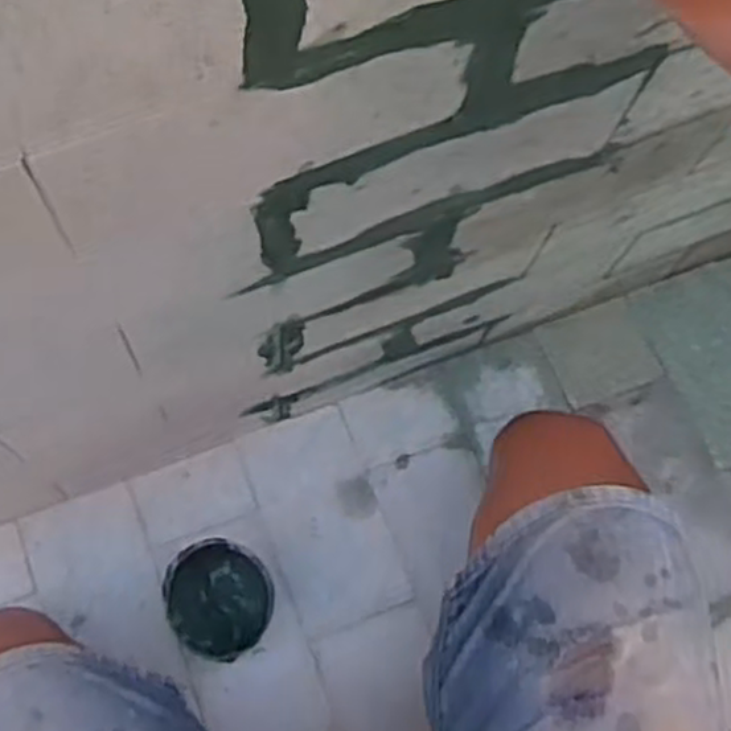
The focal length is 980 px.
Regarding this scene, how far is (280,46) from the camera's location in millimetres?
345

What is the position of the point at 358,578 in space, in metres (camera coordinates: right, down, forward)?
(-0.008, 0.182, 0.862)

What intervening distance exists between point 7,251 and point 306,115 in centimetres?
13.9

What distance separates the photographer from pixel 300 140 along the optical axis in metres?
0.425

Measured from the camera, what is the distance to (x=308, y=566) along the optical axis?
857mm

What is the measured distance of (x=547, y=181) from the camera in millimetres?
594

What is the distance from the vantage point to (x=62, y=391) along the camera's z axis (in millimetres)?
603

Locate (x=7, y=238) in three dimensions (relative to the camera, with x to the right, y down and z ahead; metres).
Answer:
(-0.148, -0.052, 0.388)

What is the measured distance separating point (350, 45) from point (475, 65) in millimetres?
84

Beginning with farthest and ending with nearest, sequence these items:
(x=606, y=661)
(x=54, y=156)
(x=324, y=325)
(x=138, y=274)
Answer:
(x=324, y=325)
(x=606, y=661)
(x=138, y=274)
(x=54, y=156)

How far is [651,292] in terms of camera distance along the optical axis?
3.194 feet

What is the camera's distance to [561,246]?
74.4 centimetres

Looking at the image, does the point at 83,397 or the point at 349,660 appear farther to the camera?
the point at 349,660

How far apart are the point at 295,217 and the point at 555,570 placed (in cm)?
31.6

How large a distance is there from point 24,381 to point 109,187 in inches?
8.29

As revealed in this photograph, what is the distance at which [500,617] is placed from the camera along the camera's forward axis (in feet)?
2.188

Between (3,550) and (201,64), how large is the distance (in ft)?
2.005

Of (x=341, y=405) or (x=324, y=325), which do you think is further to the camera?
(x=341, y=405)

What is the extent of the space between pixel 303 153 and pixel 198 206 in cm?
5.4

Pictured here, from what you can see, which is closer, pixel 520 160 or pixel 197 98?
pixel 197 98

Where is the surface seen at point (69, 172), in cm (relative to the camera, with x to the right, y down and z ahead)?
(-11.5, -7.5, 36.4)

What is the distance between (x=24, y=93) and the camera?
12.04 inches

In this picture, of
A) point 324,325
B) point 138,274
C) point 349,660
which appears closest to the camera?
point 138,274
